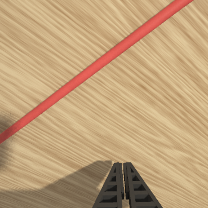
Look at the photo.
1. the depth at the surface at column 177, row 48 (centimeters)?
11.1 cm
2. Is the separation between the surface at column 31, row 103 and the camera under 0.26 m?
Yes
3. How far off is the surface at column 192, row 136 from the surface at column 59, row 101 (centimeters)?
10.1 cm
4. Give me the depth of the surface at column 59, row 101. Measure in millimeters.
127 mm
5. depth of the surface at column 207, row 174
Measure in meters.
0.158 m
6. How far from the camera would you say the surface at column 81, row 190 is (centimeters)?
16.6 cm
